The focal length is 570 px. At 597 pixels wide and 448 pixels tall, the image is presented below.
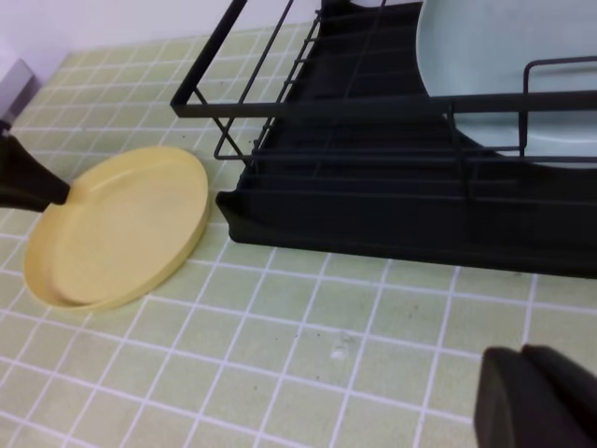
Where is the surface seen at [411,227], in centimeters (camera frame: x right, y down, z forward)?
(9.0, -1.0, 41.1)

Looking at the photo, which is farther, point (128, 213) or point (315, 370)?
point (128, 213)

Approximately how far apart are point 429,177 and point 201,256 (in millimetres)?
195

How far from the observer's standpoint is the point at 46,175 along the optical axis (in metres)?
0.55

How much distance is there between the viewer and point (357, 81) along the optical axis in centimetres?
53.3

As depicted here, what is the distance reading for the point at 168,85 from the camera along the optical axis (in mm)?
675

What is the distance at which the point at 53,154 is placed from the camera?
66.8 cm

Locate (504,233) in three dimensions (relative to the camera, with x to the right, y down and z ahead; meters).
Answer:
(0.145, -0.005, 0.384)

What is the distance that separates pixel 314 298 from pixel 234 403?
92mm

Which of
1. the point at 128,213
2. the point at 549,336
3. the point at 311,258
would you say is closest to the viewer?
the point at 549,336

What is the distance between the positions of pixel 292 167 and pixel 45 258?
0.814 ft

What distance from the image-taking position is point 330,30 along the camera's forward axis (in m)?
0.59

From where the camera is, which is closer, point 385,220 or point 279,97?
point 385,220

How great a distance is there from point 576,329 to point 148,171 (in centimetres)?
40.9

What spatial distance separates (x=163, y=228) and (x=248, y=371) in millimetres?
178

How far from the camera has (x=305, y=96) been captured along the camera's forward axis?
21.70 inches

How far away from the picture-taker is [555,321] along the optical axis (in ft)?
1.14

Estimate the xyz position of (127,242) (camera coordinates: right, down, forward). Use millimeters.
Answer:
(-146, 1, 517)

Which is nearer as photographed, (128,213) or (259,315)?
(259,315)

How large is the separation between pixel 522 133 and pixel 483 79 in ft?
0.17

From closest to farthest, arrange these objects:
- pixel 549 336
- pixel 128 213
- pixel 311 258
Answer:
pixel 549 336, pixel 311 258, pixel 128 213

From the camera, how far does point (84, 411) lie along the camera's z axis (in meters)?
0.42

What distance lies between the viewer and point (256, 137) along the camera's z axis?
548mm
